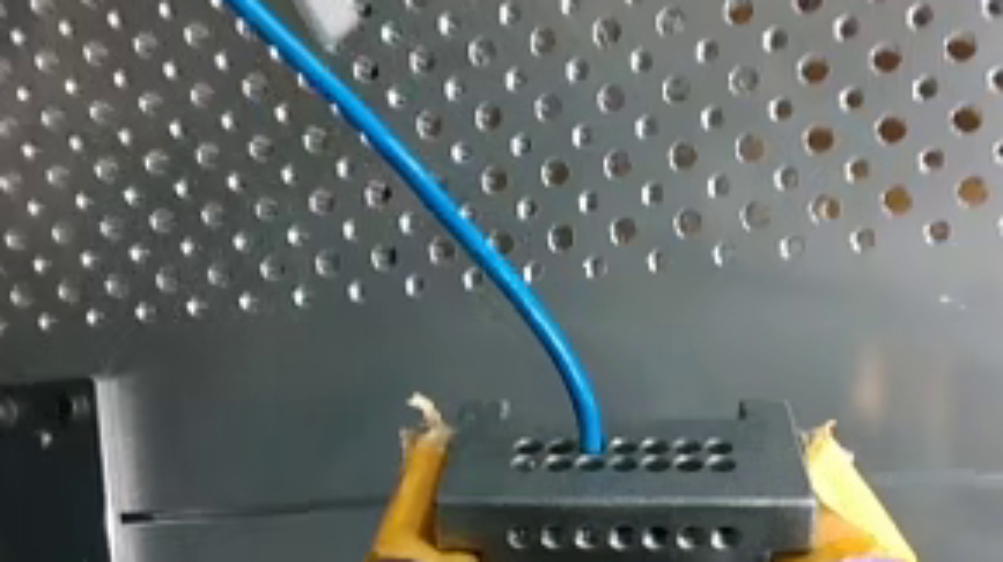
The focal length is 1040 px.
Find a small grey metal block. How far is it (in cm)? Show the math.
Pixel: (675, 508)
Opposite edges: (442, 490), (810, 490)
Span in the image = 810 - 442 = 368 px
Actual span ~ 3.9 cm
Distance from the camera = focal length * actual span / span in the image = 1040 * 3.9 / 368 = 11.0 cm
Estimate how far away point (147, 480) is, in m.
0.361
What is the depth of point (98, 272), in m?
0.363
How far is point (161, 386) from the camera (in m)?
0.359
